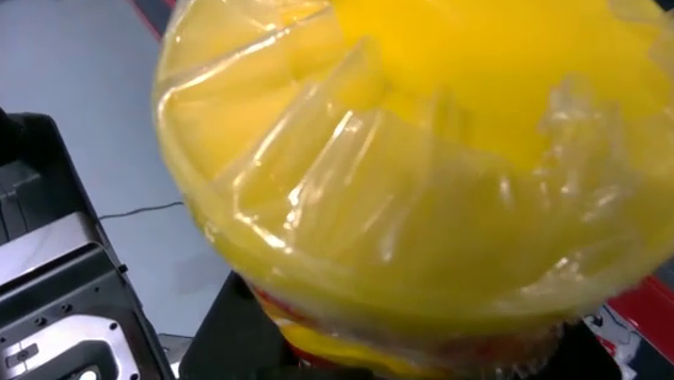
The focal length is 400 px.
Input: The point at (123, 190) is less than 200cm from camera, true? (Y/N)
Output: Y.
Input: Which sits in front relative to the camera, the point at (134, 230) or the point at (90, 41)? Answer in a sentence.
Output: Of the point at (134, 230) and the point at (90, 41), the shallower in depth is the point at (134, 230).
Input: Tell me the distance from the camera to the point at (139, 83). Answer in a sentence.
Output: The distance between the camera and the point at (139, 83) comes out to 173cm.
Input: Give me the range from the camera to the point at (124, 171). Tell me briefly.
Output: Measured from the camera, the point at (124, 171) is 153cm away.
